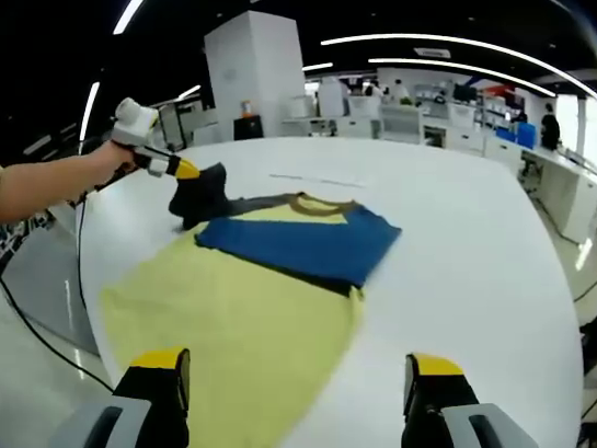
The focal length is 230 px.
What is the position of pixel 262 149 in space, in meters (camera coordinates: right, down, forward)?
(-0.152, -0.323, 0.961)

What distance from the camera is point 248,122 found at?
8.846 feet

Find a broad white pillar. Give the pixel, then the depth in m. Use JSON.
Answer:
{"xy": [256, 75], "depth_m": 2.641}

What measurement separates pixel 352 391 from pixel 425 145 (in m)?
2.34

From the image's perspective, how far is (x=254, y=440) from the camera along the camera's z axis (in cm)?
11.8

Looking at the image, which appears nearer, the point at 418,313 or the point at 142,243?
the point at 418,313

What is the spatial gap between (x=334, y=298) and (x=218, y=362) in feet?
0.45

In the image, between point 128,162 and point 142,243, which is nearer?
point 128,162

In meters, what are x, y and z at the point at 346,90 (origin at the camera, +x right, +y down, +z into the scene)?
(0.557, -1.534, 2.307)

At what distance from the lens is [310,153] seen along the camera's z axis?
29.85 inches

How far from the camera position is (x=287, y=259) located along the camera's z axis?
0.30 meters

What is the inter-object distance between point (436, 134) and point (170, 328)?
2.60 m

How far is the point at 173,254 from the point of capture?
357mm

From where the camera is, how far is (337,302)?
233 millimetres

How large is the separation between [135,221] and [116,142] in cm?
32.7

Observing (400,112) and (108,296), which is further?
(400,112)

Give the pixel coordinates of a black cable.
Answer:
[64,357]

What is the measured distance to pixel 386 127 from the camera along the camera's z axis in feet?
6.76

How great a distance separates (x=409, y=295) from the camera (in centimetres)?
22.9
